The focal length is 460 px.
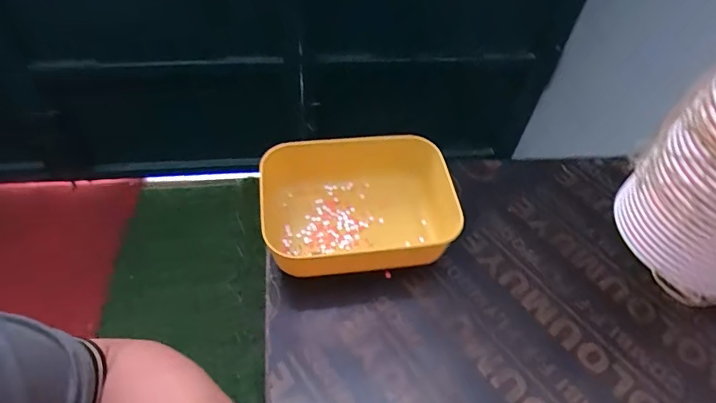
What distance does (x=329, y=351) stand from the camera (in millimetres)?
415

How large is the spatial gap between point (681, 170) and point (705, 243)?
71 mm

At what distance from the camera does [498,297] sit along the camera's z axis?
1.504ft

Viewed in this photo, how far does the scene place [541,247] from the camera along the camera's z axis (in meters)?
0.505

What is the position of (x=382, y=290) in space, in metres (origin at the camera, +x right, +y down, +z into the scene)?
(0.025, 0.088, 0.455)

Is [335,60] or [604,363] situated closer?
[604,363]

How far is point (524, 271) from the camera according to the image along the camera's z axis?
0.482 metres

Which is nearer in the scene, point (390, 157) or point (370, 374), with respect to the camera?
point (370, 374)

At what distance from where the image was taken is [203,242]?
1435 mm

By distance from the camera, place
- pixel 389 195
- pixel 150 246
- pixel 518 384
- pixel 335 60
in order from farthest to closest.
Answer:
pixel 150 246
pixel 335 60
pixel 389 195
pixel 518 384

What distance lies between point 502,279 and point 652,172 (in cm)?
19.1

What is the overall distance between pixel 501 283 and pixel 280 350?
0.230m

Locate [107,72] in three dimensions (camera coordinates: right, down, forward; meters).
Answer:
(-0.713, -0.366, 1.304)

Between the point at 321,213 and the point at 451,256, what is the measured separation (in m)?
0.148

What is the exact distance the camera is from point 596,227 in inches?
20.54

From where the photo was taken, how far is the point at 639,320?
0.454 meters

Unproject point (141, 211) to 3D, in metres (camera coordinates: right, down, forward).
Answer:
(-0.763, 0.035, 1.613)

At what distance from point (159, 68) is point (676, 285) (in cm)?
133.4

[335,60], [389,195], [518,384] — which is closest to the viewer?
[518,384]

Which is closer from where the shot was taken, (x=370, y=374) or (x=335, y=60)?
(x=370, y=374)

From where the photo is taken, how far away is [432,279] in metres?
0.465

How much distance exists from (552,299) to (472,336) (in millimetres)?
96

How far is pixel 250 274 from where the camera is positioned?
52.66 inches
